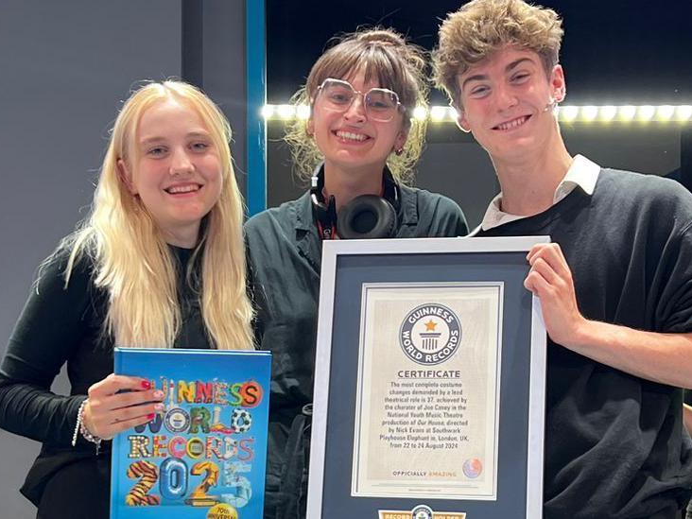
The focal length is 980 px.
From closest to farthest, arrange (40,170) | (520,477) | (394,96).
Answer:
(520,477)
(394,96)
(40,170)

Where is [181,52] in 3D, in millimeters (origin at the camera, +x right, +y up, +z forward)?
(-554, 696, 3284)

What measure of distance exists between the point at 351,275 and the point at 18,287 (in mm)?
1853

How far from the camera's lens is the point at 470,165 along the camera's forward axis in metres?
3.34

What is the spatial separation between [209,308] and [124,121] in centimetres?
43

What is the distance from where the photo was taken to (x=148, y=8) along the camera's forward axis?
3.29m

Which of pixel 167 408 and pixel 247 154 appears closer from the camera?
pixel 167 408

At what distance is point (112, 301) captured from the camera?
74.0 inches

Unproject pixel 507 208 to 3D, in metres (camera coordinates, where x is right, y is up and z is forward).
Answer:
(0.33, 0.11, 2.03)

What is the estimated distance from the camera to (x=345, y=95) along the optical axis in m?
2.23

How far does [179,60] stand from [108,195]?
4.50ft

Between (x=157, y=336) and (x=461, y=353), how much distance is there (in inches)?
22.9

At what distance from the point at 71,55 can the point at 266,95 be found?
2.20ft

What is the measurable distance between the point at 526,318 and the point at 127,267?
0.77m

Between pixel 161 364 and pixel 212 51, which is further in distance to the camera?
pixel 212 51

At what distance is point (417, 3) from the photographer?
339 centimetres

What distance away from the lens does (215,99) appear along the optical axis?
11.0 ft

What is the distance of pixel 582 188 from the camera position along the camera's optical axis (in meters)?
1.85

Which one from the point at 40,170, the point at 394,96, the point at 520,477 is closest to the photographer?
the point at 520,477

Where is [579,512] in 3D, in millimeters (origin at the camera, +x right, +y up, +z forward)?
(396, -429, 1661)

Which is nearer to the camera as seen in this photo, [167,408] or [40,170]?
[167,408]

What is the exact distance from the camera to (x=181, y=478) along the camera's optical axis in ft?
5.66

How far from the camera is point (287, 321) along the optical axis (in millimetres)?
2036
